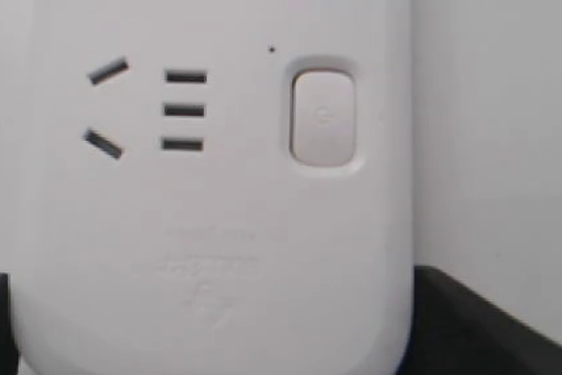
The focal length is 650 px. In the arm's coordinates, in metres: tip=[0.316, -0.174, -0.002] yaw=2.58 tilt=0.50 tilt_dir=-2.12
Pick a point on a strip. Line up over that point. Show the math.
Strip: pixel (204, 215)
Where the gripper would land: (210, 343)
Error right in the image ≈ -0.001 m
Error up in the image ≈ 0.023 m
Image right, in the arm's axes = (cos(yaw), sin(yaw)) = (cos(2.58), sin(2.58)) = (-0.846, 0.533)
Image up, in the arm's axes = (-sin(yaw), cos(yaw)) = (-0.533, -0.846)
Move = error right · image right + error up · image up = -0.001 · (-0.846, 0.533) + 0.023 · (-0.533, -0.846) = (-0.011, -0.020) m
Target = tip + move = (0.316, -0.174) + (-0.011, -0.020) = (0.305, -0.194) m
Distance to move = √((-0.011)² + (-0.020)²) = 0.023 m
Lined up to begin with (within 0.02 m)? 0.023 ≥ 0.02, so no
